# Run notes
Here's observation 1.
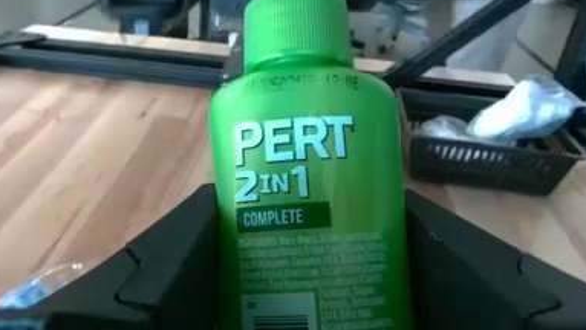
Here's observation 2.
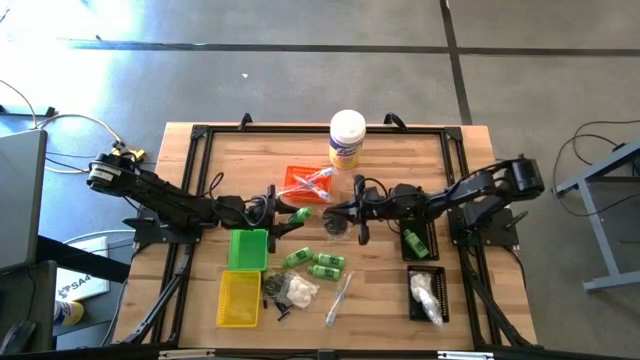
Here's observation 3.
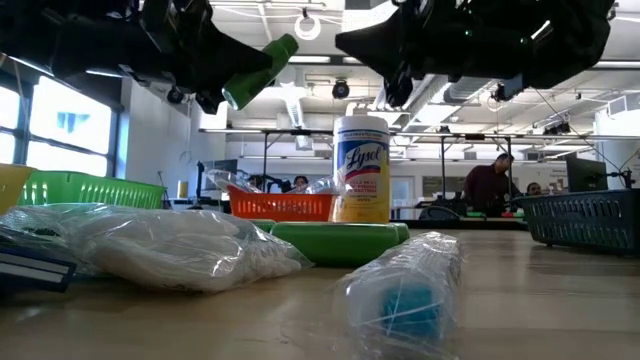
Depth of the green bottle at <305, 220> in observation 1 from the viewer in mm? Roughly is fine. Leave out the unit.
89
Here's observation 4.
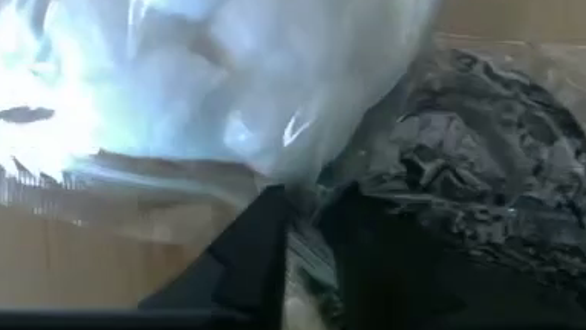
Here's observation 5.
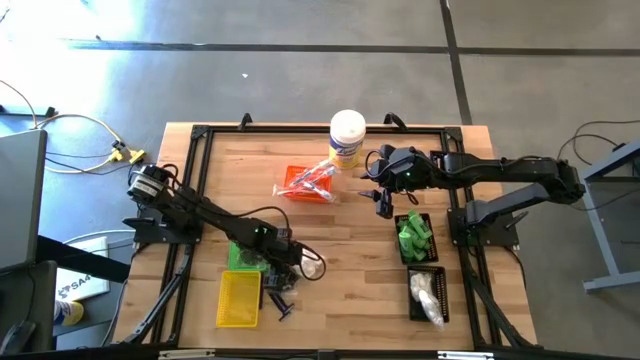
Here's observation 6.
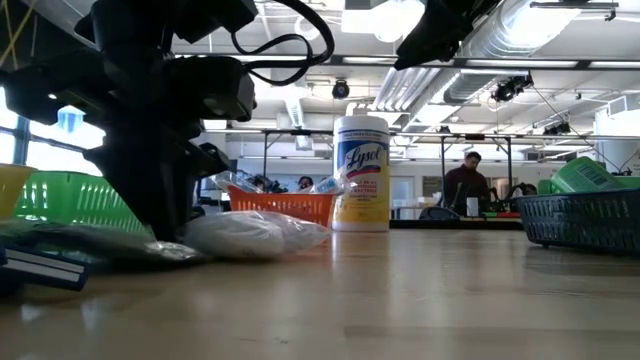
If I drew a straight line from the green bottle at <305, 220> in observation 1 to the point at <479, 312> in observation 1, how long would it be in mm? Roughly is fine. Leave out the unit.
31
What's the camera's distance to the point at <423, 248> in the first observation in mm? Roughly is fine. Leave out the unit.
90
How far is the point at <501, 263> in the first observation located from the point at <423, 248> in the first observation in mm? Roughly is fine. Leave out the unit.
17
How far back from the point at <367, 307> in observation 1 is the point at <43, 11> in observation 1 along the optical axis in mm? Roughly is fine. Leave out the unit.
3341
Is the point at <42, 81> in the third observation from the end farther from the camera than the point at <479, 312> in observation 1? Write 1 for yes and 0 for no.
1
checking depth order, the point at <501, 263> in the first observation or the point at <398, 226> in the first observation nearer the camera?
point at <501, 263> in the first observation
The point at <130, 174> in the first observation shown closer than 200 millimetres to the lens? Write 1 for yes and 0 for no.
0
